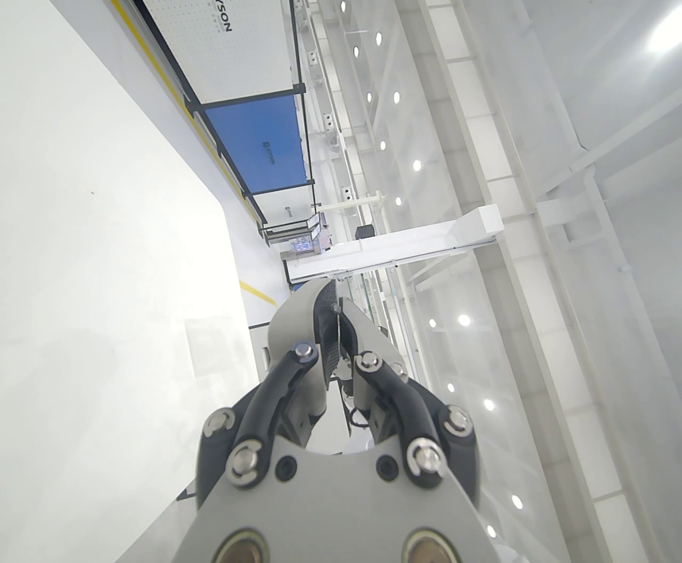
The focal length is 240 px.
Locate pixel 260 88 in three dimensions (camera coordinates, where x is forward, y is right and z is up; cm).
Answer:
(156.9, -50.2, 132.0)

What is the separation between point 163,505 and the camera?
266 millimetres

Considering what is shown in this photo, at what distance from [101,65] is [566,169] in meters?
4.039

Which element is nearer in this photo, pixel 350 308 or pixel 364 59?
pixel 350 308

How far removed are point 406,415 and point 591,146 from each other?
385.9cm

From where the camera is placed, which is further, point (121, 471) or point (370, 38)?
point (370, 38)

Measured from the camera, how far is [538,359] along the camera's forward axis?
2955mm

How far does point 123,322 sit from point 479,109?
4.796 meters

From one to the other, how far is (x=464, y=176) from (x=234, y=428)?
4.588m

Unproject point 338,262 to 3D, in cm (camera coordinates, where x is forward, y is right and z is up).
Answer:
(351.6, 3.6, 38.7)

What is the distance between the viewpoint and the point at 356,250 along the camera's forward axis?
352.2cm

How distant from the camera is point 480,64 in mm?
3518

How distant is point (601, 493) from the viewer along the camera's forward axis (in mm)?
2608

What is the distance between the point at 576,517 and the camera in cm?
286.8

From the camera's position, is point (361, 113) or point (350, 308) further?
point (361, 113)

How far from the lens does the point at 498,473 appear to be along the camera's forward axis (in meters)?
3.717

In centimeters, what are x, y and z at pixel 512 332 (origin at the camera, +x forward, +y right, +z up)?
(329.8, 244.8, -61.7)

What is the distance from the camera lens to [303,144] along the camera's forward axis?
2066 mm

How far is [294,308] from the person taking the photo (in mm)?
111

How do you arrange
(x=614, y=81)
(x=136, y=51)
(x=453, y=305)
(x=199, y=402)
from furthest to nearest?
(x=453, y=305) → (x=614, y=81) → (x=136, y=51) → (x=199, y=402)

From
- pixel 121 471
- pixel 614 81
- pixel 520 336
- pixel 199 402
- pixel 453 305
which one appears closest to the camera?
pixel 121 471

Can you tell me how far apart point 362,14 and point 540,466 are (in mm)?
7645

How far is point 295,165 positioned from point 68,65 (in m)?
2.190
